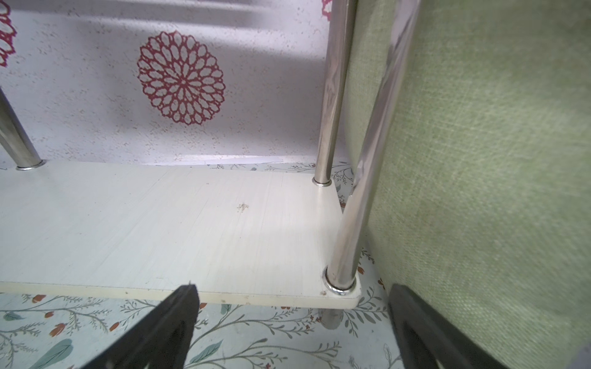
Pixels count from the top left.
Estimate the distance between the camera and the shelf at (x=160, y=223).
23.9 centimeters
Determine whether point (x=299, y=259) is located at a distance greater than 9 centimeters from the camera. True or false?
true
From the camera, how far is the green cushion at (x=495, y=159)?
8.8 centimeters
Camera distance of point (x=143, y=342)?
6.1 centimeters
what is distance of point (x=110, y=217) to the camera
24.3 centimeters
